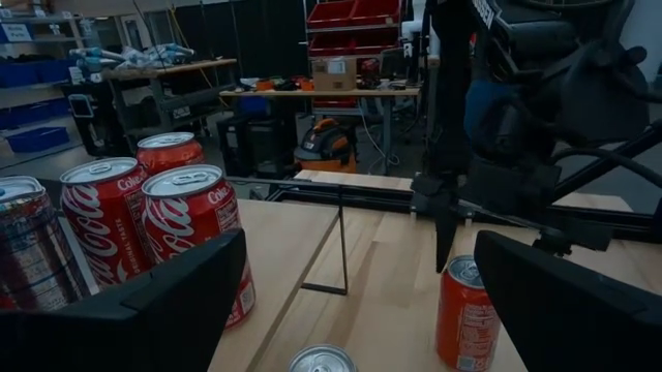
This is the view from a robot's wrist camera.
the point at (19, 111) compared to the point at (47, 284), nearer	the point at (47, 284)
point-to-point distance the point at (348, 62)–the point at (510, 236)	259 cm
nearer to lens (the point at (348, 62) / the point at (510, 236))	the point at (510, 236)
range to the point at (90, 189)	24 cm
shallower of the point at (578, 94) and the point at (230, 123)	the point at (578, 94)
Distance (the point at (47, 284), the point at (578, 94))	40 cm
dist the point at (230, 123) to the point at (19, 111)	266 cm
